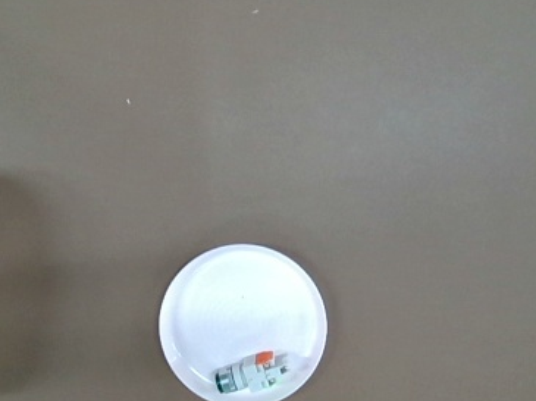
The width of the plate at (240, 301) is eighteen centimetres.
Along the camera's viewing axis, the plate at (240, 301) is sixty-four centimetres out.
